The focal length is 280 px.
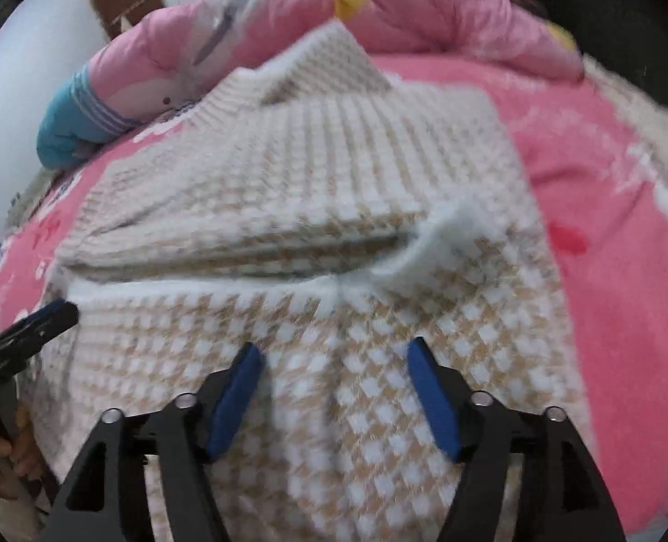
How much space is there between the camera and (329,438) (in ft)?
0.298

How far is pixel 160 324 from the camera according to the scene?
115 millimetres

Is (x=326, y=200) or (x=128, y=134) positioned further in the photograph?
(x=128, y=134)

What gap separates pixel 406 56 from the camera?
41.2 centimetres

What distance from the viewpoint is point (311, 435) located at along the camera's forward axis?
9.1 centimetres

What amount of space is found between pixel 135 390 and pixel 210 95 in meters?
0.354

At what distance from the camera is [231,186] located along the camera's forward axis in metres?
0.156

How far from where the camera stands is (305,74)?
23.4 centimetres

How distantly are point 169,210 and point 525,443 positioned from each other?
0.219 m

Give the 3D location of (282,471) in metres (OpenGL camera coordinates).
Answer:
(-0.020, -0.076, -0.084)

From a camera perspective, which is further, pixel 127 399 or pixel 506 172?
pixel 506 172

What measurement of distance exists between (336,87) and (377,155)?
13.9 centimetres

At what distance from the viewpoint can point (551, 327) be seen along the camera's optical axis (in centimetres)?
9.0

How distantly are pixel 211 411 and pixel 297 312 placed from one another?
58 mm

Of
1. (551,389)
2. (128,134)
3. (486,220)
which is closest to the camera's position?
(551,389)

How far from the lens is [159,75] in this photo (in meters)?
0.423

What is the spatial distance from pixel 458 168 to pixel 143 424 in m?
0.184

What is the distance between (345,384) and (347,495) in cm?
4.6

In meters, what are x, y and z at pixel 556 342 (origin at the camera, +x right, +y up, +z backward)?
(0.093, -0.030, -0.086)

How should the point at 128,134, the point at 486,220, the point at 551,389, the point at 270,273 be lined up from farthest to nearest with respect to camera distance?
the point at 128,134, the point at 270,273, the point at 486,220, the point at 551,389

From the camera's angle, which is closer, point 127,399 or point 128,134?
point 127,399

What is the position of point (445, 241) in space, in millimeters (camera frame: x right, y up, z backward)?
(45, 12, -106)

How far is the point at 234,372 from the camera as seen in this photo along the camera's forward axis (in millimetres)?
87
